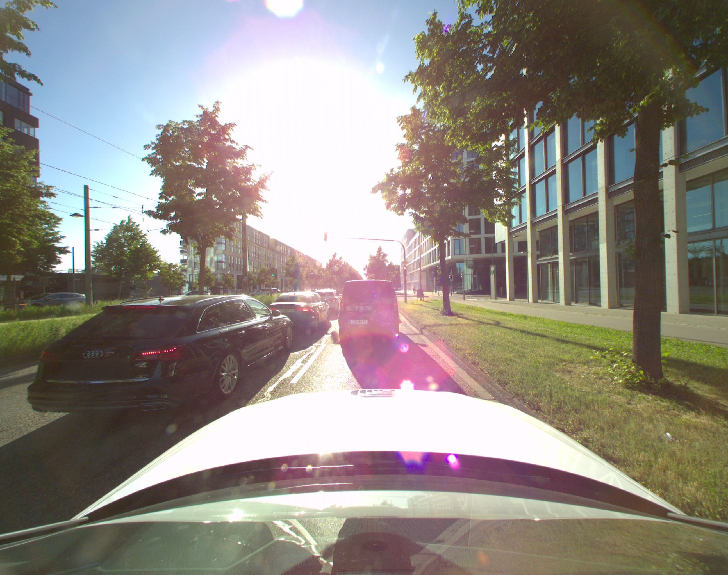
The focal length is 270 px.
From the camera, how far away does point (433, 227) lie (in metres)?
13.4

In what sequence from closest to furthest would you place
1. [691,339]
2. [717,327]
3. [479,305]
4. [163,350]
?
1. [163,350]
2. [691,339]
3. [717,327]
4. [479,305]

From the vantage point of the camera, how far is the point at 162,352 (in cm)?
304

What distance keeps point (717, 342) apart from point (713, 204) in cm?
1107

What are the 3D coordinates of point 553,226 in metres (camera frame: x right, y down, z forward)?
(16.62, -5.29, 24.58)

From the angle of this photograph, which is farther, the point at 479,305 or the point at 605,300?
the point at 479,305

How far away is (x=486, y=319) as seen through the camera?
11.7m

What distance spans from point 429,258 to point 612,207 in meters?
51.2

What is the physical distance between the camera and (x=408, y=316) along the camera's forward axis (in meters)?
13.5

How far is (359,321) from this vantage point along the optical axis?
7606mm

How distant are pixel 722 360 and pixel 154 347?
9.27 m

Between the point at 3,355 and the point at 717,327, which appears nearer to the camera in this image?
the point at 3,355

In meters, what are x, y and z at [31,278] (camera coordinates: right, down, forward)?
(-34.73, -0.75, 28.01)

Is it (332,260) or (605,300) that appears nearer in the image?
(605,300)

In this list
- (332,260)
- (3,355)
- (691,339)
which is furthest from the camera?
(332,260)

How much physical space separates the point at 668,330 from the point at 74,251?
4698 cm

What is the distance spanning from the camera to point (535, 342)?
22.1 feet

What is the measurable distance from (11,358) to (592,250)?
28251 millimetres

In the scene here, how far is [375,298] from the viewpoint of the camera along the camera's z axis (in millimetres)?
7638

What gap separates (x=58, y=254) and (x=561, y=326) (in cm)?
4278

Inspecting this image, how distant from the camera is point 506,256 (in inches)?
1144

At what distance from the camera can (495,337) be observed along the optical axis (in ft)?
25.2

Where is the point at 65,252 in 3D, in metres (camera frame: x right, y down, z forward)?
(-28.80, -3.15, 25.82)
